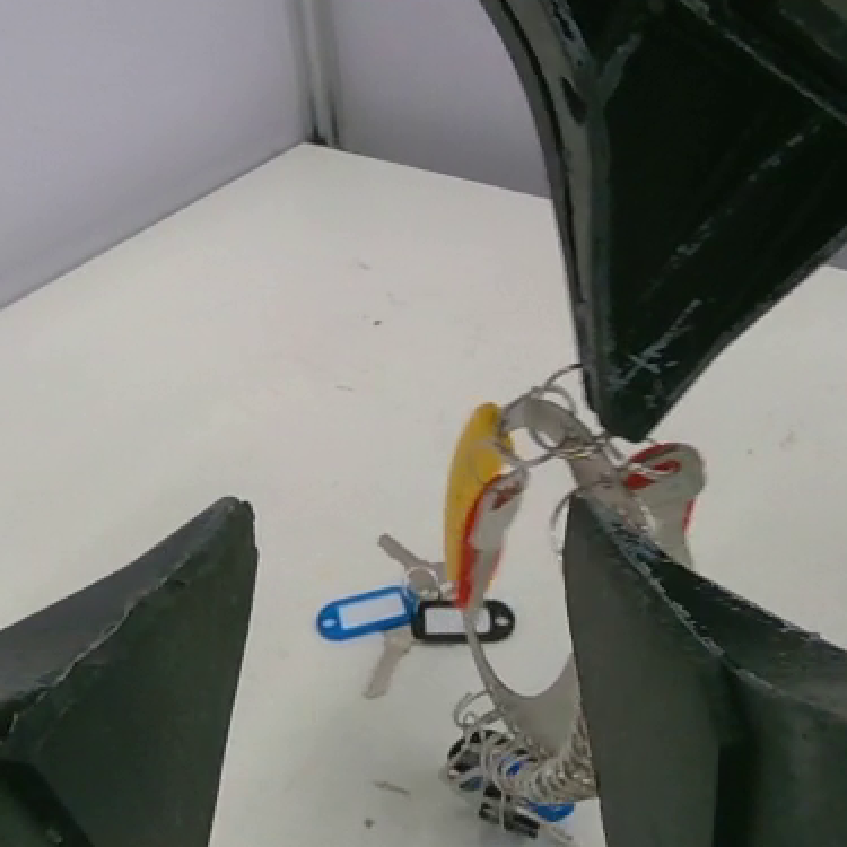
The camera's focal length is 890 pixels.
Could the fingertips reach the black tag located at [439, 624] only by traveling more than 200 mm in a straight line? Reply YES or NO.
YES
Hey, can you tell whether the blue tag located at [373, 613] is left or right of the gripper in this picture?
left
Does a 300 mm forward stroke of the gripper leave the fingertips short of the blue tag located at [373, 613]? Reply YES or NO.
NO
